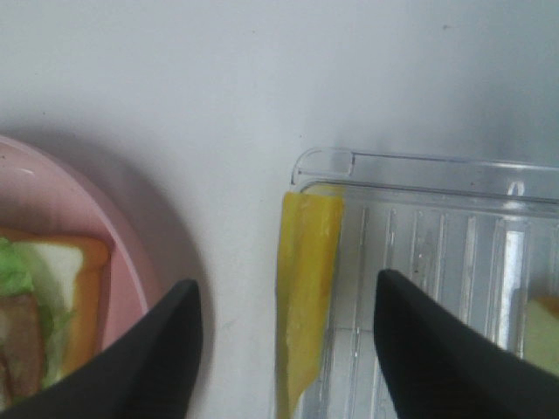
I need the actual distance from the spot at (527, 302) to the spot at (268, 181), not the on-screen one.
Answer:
~120 mm
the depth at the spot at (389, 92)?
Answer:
~197 mm
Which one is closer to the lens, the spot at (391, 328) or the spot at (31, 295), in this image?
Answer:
The spot at (391, 328)
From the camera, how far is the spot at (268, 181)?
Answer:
~206 mm
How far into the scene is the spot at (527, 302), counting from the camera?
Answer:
~180 mm
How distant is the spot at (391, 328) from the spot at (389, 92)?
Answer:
~124 mm
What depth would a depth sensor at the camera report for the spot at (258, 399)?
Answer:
~205 mm
